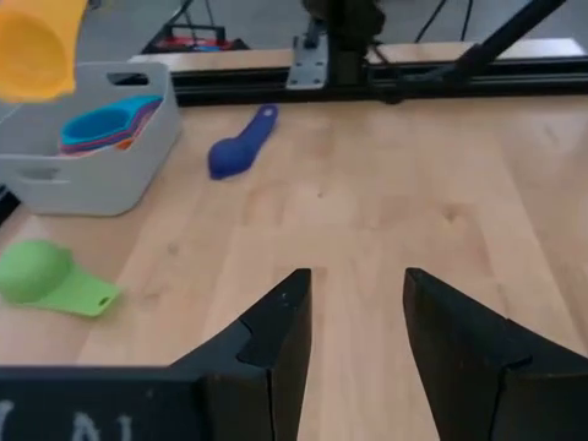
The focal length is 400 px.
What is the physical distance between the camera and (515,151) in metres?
0.423

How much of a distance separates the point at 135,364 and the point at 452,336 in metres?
0.288

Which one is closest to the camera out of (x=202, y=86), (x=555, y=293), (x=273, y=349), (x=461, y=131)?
(x=273, y=349)

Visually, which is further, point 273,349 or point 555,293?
point 555,293

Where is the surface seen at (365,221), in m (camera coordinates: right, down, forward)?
(0.069, 0.001, 0.377)

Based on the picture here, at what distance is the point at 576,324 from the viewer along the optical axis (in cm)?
27.8

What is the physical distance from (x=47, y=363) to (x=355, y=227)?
0.275m

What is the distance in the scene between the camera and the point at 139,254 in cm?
38.3

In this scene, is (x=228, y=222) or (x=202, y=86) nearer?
(x=228, y=222)

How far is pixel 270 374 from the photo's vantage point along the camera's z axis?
62mm

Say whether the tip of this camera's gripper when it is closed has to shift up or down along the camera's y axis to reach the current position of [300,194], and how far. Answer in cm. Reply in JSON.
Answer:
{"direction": "up", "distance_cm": 4.8}

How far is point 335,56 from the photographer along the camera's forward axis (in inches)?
20.23

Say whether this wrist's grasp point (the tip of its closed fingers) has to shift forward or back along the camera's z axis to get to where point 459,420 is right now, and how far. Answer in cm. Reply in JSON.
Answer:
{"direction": "back", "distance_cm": 3.8}

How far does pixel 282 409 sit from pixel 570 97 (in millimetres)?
581

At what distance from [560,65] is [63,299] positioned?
0.640 metres

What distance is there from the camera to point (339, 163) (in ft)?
1.452

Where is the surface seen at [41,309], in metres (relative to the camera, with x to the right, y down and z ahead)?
(-0.215, 0.076, 0.350)

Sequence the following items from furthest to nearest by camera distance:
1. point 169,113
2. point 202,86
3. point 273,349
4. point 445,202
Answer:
point 202,86 > point 169,113 > point 445,202 > point 273,349

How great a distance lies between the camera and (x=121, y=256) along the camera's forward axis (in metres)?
0.383

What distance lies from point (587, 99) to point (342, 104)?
0.312 metres

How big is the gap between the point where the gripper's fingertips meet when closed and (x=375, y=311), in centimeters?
21.1

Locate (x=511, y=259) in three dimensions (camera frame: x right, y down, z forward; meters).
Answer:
(0.185, 0.033, 0.325)

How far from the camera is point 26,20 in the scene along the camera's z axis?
29.6 centimetres

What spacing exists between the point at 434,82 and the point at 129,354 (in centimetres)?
45.9

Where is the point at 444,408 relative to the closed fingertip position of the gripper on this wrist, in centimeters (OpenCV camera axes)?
(1.3, 1.8, -3.1)

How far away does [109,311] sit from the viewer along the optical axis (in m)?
0.340

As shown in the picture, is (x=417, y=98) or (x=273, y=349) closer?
(x=273, y=349)
